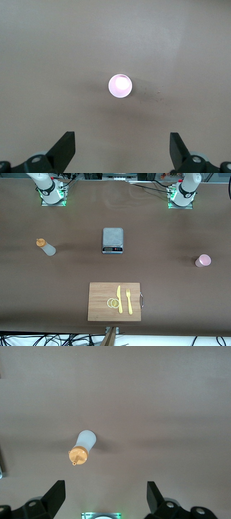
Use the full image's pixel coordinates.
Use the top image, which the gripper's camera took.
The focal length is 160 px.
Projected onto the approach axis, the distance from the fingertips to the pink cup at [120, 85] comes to 0.431 metres.
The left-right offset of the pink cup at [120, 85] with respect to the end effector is 0.037 metres left.
